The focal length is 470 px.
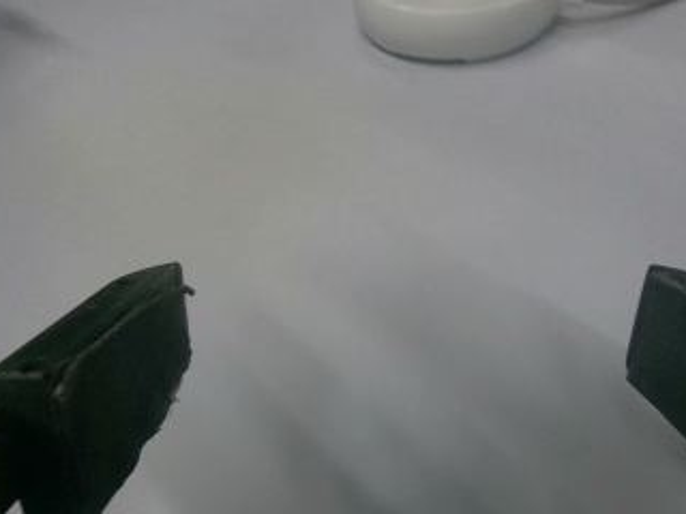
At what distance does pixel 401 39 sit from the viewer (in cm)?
24.6

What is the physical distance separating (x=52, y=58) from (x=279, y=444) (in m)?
0.314

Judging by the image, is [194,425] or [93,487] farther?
[194,425]

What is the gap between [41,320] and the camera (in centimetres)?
17.6

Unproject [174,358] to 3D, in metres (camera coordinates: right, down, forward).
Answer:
(-0.028, 0.017, 0.079)

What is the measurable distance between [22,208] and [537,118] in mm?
242

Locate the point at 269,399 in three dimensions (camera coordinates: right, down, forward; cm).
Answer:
(-2.3, 4.4, 14.5)

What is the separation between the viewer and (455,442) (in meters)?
0.129

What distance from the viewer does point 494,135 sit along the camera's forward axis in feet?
0.685

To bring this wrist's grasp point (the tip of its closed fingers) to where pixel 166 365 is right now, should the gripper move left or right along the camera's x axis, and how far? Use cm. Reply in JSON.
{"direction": "left", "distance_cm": 4.2}

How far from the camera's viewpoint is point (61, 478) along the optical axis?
59 mm

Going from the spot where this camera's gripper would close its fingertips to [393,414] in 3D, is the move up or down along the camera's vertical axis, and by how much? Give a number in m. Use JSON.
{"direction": "down", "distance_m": 0.040}

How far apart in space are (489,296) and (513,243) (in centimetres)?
2.6

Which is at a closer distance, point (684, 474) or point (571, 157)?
point (684, 474)

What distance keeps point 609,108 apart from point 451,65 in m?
0.084

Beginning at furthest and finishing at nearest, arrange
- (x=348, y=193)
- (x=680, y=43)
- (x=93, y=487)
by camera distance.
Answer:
(x=680, y=43) → (x=348, y=193) → (x=93, y=487)

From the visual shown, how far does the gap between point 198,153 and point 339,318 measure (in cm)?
12.2

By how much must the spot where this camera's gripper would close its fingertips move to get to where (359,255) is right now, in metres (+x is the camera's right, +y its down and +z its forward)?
(-0.007, -0.007, 0.064)

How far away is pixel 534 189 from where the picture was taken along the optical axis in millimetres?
185

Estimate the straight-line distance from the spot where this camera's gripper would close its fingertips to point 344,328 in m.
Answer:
0.049

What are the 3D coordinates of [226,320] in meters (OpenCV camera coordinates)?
(-0.041, 0.022, 0.165)

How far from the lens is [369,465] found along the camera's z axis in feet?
0.421

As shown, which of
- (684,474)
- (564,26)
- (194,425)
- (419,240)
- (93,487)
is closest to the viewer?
(93,487)

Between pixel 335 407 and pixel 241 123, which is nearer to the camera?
pixel 335 407

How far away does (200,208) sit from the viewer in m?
0.204

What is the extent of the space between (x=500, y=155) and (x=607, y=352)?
97 millimetres

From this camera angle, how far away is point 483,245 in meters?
0.170
